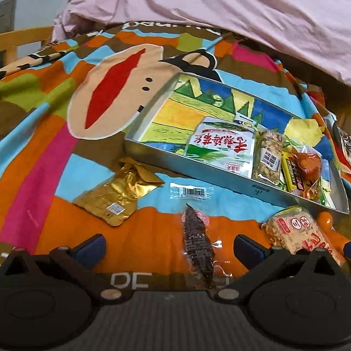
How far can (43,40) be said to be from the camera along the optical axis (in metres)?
0.48

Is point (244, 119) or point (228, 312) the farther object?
point (244, 119)

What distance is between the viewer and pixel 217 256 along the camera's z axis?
0.584 ft

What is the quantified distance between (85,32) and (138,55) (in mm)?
405

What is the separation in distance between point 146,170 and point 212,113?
0.697ft

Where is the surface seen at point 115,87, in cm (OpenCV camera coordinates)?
(-11.0, -16.8, 34.0)

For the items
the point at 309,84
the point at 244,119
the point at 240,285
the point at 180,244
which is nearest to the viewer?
the point at 240,285

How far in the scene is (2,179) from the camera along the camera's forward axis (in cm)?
16.0

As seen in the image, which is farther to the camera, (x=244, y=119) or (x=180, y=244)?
(x=244, y=119)

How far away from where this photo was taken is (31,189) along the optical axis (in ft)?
0.54

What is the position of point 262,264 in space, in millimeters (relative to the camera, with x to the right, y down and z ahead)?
(39, 39, 77)

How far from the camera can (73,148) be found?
0.23 meters

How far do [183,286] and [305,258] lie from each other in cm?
10.3

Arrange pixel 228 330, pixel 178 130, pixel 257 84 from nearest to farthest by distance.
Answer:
pixel 228 330
pixel 178 130
pixel 257 84

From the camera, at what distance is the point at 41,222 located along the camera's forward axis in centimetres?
15.3

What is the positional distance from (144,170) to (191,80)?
27.8cm

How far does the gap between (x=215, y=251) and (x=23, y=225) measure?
183mm

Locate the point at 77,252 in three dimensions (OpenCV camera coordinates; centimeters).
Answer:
(-5.5, 4.2, 9.5)

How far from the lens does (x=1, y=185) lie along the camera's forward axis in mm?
156

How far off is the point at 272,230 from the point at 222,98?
0.31 meters

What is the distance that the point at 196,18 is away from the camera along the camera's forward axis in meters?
0.48

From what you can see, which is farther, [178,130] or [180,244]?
[178,130]

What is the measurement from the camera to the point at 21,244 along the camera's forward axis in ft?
0.40
